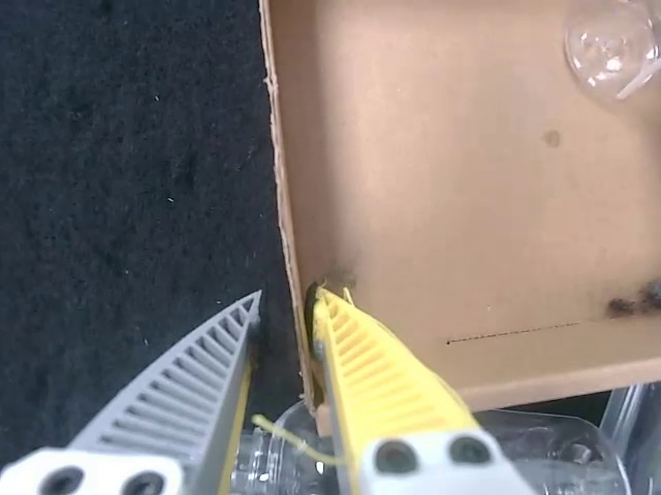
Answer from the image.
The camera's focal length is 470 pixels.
Question: The spot at pixel <245, 302> and the spot at pixel <604, 397>: which of them is farther from the lens?
Answer: The spot at pixel <604, 397>

Question: If I'm looking through this camera, how far away is the spot at pixel <621, 177>?
Answer: 0.162 m

Question: When you look at this photo, can you tell me which of the two, the spot at pixel <305, 448> or the spot at pixel <182, 362>, is positioned farther away from the camera that took it?
Answer: The spot at pixel <305, 448>

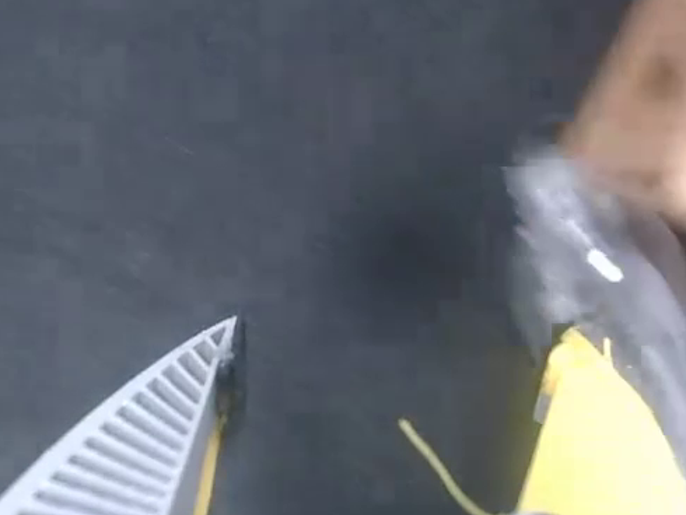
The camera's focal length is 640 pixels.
Question: If I'm looking through this camera, how far away is the spot at pixel <234, 497>?
Answer: 0.192 m

Question: When you look at this photo, can you tell me which of the two, the spot at pixel <437, 281> or the spot at pixel <569, 428>, is positioned farther away from the camera that took it?
Answer: The spot at pixel <437, 281>

